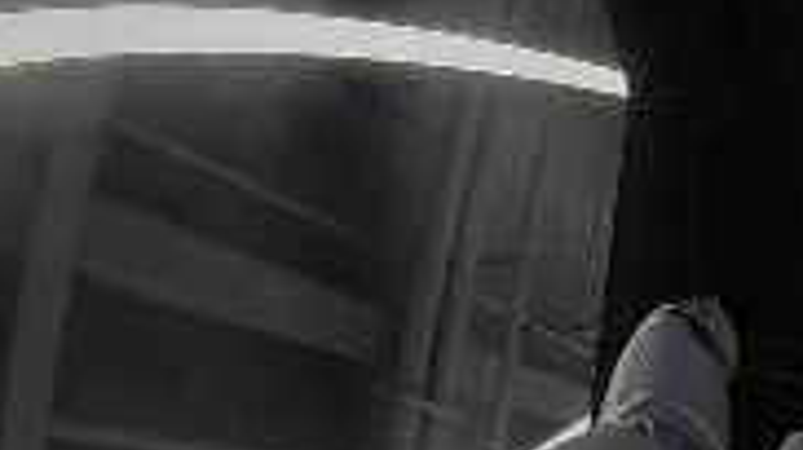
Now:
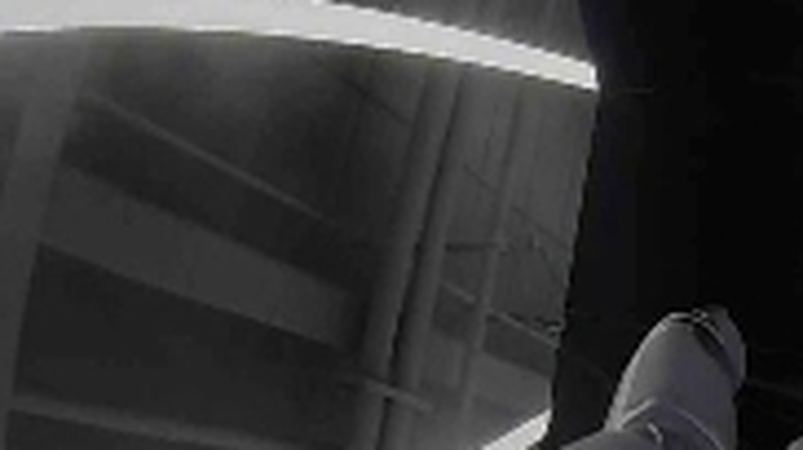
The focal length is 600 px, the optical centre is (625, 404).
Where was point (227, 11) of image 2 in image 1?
[253, 31]
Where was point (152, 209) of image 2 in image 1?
[183, 233]
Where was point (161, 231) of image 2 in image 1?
[193, 255]
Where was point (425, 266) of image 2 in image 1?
[459, 280]
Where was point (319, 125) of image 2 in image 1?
[348, 143]
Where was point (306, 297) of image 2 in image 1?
[340, 315]
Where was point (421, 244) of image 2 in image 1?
[454, 258]
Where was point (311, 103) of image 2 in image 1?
[339, 122]
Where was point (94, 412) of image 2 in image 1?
[131, 437]
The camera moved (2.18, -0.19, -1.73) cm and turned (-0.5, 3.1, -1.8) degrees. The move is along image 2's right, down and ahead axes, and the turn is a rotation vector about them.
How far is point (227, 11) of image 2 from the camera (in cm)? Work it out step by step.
Match in image 1: (253, 31)
Lens distortion: too large to triangulate
Estimated depth ~ 121.4 cm
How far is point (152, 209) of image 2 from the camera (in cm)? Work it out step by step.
Match in image 1: (183, 233)
Lens distortion: too large to triangulate
Estimated depth ~ 161.4 cm
